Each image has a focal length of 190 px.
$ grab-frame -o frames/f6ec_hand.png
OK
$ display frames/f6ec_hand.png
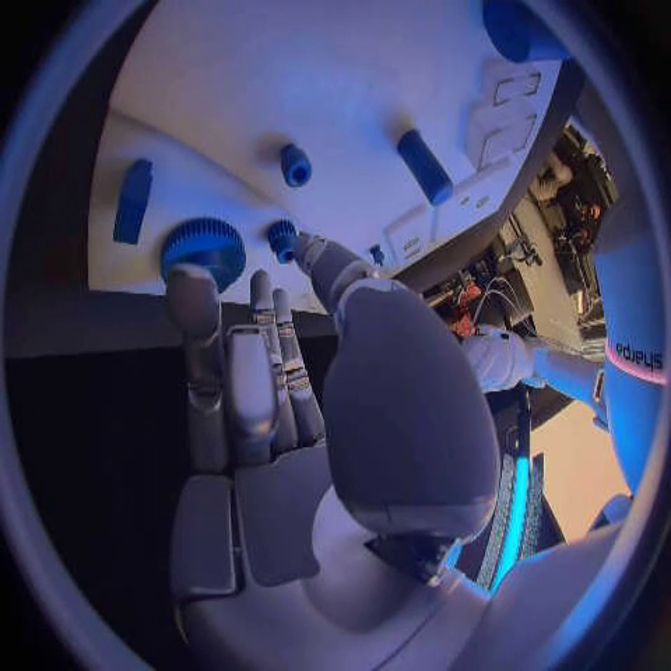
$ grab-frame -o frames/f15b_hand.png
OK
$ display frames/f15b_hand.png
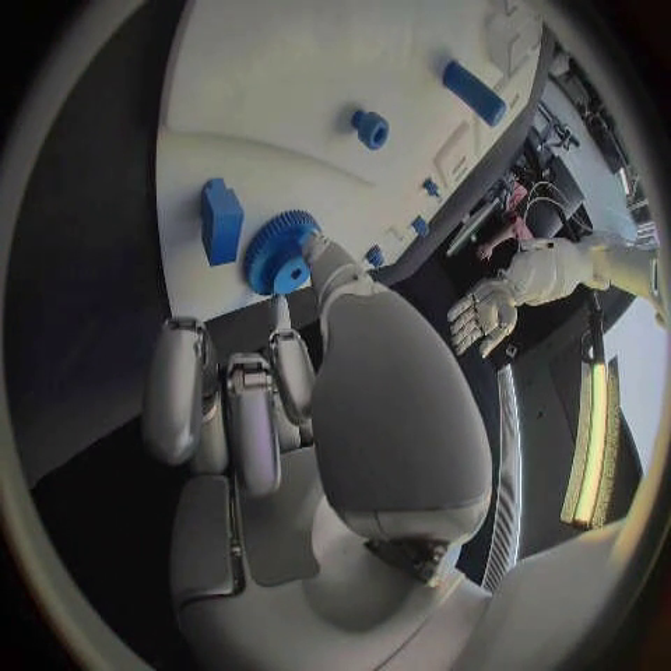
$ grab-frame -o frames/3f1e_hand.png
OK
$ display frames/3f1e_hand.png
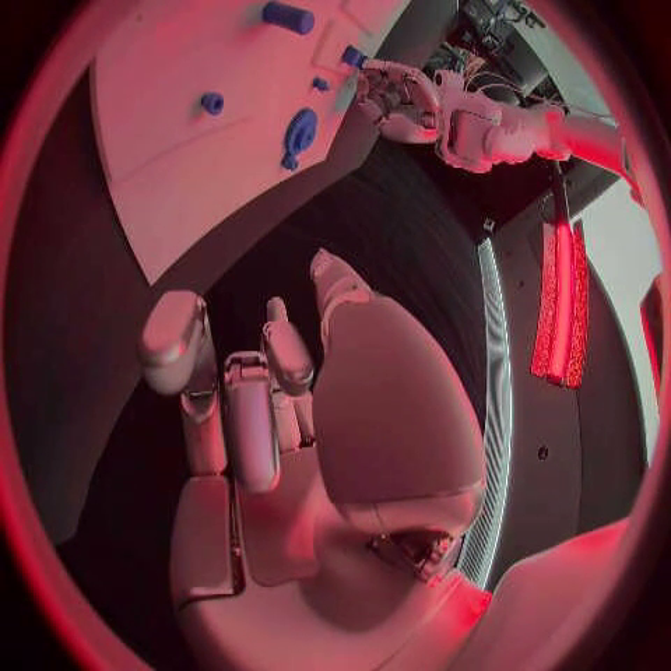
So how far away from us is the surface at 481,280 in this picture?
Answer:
Approx. 178.5 cm
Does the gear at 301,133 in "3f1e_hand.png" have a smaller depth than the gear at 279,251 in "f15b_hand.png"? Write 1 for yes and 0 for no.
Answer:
0
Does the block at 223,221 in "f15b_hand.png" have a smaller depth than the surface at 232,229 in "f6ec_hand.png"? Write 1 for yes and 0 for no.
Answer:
1
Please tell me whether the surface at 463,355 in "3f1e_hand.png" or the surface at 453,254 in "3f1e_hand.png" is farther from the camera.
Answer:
The surface at 453,254 in "3f1e_hand.png"
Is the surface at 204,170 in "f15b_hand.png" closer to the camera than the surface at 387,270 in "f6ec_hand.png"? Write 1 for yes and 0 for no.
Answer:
1
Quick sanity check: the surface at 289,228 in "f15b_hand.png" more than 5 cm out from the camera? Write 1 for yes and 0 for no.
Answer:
1
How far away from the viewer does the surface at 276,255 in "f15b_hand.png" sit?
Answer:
Approx. 11.7 cm
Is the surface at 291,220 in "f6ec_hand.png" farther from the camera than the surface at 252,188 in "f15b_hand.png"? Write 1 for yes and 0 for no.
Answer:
1
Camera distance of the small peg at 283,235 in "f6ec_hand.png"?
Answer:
Approx. 12.7 cm
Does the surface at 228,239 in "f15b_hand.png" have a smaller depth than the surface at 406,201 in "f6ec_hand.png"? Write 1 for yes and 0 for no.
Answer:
1
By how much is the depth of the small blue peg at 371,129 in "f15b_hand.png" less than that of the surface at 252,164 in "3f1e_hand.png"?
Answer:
12.3 cm
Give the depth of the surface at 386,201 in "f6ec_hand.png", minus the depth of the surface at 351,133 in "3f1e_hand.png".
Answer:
-21.8 cm
